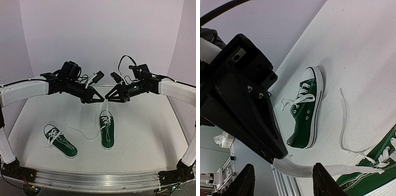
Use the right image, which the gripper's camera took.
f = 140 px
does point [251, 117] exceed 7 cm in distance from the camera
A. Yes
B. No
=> A.
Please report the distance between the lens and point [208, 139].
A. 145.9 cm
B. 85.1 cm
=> A.
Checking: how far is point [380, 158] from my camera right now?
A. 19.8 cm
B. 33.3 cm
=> A.
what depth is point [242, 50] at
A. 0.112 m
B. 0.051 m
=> A.
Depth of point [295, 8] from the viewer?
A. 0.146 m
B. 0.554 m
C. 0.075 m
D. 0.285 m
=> B.
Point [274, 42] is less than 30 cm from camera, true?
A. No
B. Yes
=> A.
